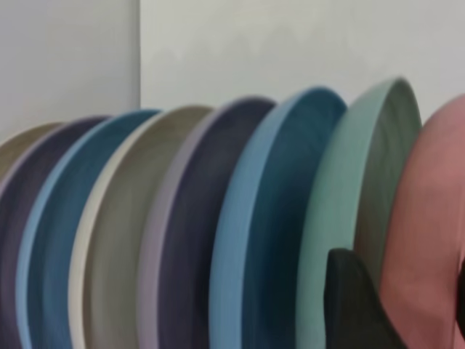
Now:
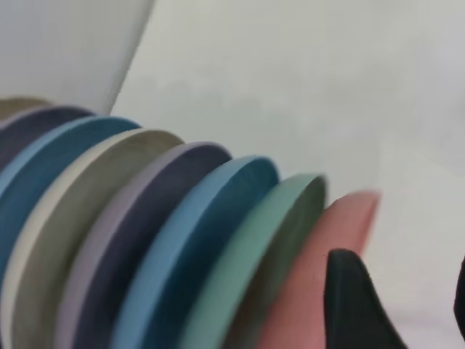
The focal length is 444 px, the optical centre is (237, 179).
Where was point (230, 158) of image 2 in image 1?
[274, 104]
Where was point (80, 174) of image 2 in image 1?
[105, 191]
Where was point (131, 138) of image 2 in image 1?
[152, 128]
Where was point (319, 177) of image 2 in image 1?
[399, 81]
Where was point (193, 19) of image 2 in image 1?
out of view
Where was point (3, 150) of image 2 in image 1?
[25, 194]
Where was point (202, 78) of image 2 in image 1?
[218, 29]
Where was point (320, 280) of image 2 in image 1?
[451, 215]
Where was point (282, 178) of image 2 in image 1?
[348, 102]
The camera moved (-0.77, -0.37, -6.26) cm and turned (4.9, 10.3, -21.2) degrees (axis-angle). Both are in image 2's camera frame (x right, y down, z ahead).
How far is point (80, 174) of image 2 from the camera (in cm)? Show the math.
In image 1: (105, 191)
Lens distortion: small
Without the rotation = (105, 191) rotated by (-4.9, -10.3, 21.2) degrees = (12, 163)
Parallax in x = 12 − 80 = -68 px
Pixels from centre = 12 − 237 = -225 px
Depth = (focal length × move right − pixels from centre × move ahead) ÷ parallax = (444 × (-0.77) − (-225) × (-6.26)) ÷ (-68) = (-341.88 − 1408.5) ÷ (-68) = -1750.38 ÷ (-68) = 25.7 cm
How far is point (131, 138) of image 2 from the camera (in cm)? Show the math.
In image 1: (152, 128)
Lens distortion: small
Without the rotation = (152, 128) rotated by (-4.9, -10.3, 21.2) degrees = (87, 121)
Parallax in x = 87 − 131 = -44 px
Pixels from centre = 87 − 237 = -150 px
Depth = (focal length × move right − pixels from centre × move ahead) ÷ parallax = (444 × (-0.77) − (-150) × (-6.26)) ÷ (-44) = (-341.88 − 939) ÷ (-44) = -1280.88 ÷ (-44) = 29.1 cm
